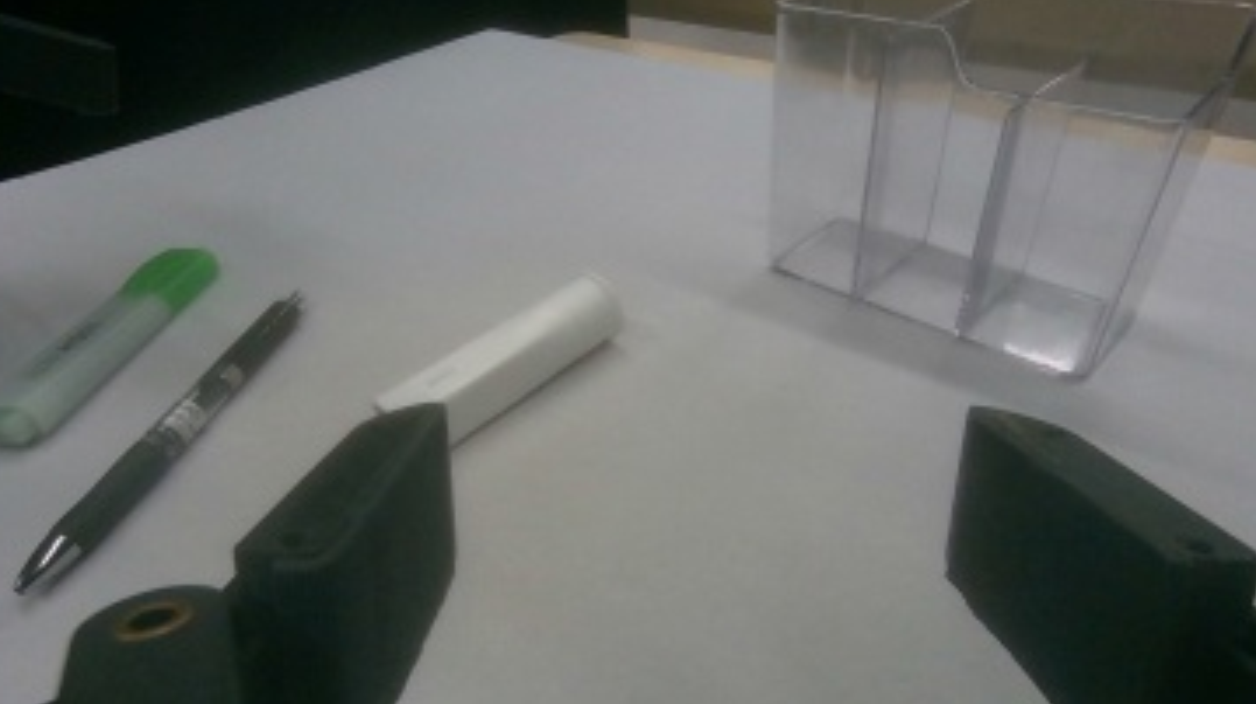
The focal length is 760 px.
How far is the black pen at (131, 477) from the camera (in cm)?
26.3
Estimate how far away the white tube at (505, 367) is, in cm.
24.6
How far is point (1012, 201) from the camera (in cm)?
23.3
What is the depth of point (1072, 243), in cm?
22.7
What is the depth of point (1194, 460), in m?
0.218
